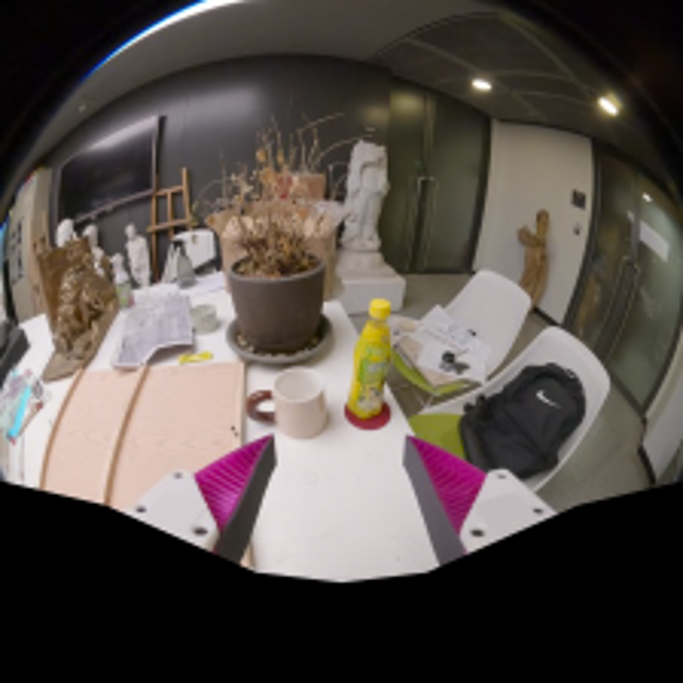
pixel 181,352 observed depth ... 0.61 meters.
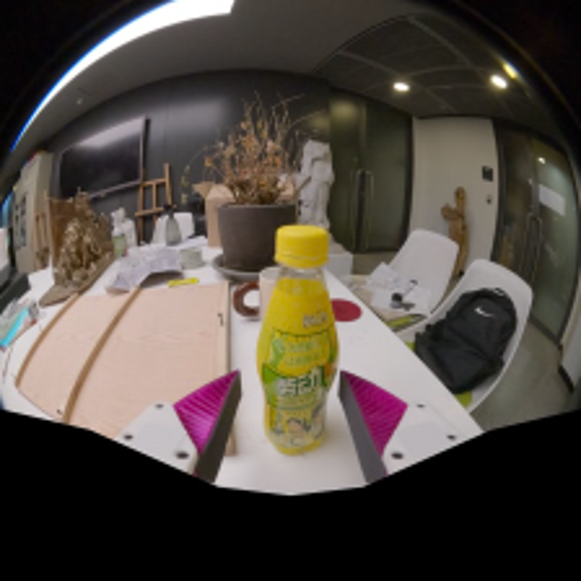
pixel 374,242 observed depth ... 3.51 meters.
